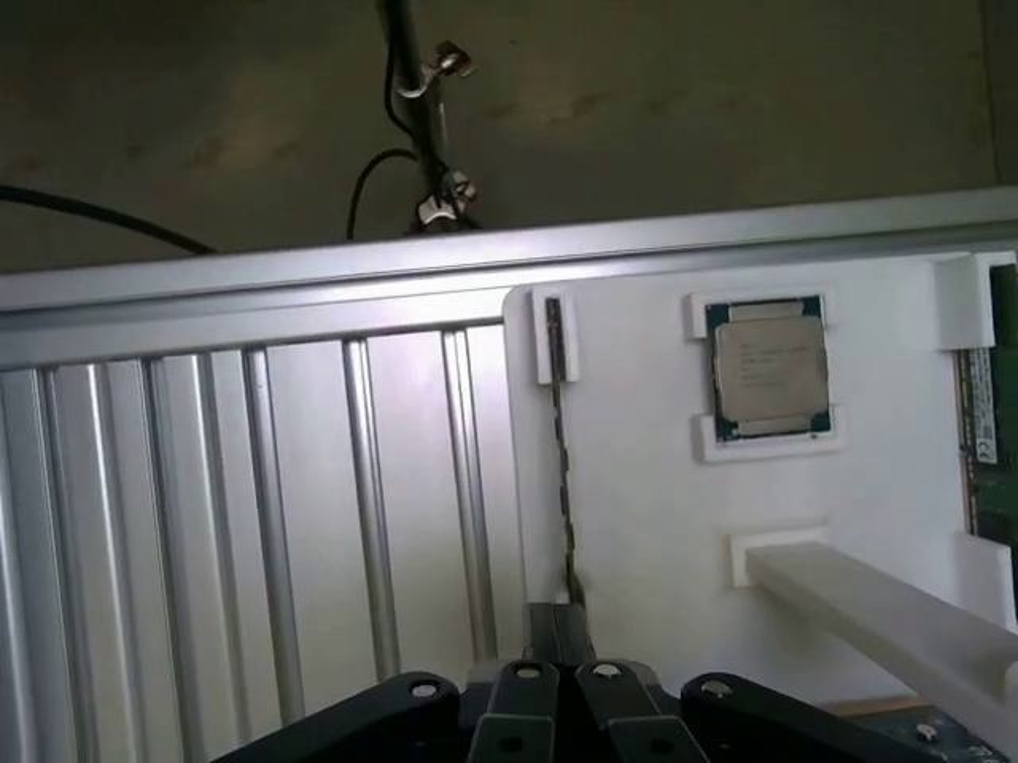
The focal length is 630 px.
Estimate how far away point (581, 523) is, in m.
0.245
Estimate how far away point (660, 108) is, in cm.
113.9
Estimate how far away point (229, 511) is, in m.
0.246
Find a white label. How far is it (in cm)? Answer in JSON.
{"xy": [980, 377], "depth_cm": 23.9}
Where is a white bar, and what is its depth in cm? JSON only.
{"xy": [951, 655], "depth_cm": 13.8}
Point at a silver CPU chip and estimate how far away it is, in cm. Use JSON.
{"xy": [769, 345], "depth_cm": 23.5}
